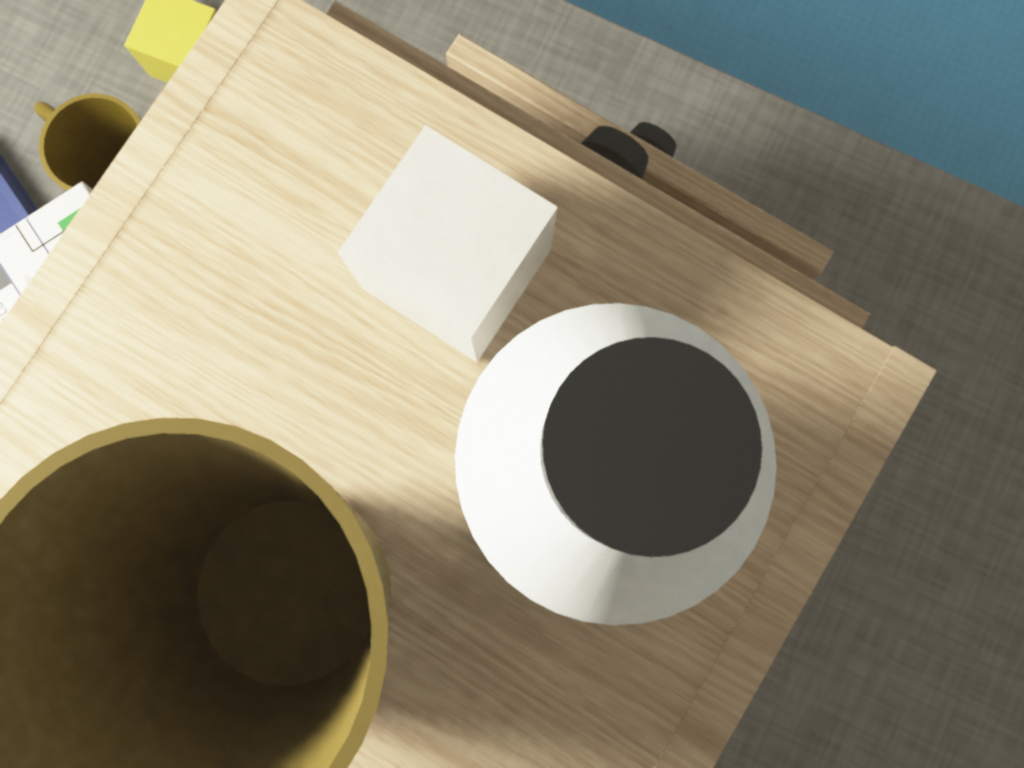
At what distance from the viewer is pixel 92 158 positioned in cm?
64.1

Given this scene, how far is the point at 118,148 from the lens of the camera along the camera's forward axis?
656 mm

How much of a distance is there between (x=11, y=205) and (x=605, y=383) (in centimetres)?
65.5

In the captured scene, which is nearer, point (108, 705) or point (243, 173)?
point (108, 705)

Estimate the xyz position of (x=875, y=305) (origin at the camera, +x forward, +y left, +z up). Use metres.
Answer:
(0.679, -0.265, 0.057)

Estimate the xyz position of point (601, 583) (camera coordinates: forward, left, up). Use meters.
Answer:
(0.154, -0.015, -0.033)

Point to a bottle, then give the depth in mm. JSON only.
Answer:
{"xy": [615, 464], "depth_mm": 126}

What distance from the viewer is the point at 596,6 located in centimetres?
156.9

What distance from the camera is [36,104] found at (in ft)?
1.981

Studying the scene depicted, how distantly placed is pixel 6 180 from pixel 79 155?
0.079 metres

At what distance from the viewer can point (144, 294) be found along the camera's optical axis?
0.919 ft

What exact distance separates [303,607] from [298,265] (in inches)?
3.97

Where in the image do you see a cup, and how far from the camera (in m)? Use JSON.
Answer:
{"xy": [186, 606], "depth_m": 0.258}

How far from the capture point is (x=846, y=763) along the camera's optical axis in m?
0.638

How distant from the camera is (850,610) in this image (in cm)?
65.1

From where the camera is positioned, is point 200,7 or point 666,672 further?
point 200,7

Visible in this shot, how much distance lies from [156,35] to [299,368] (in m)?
0.485

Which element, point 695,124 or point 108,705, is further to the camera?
point 695,124

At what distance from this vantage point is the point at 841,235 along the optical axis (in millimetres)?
686
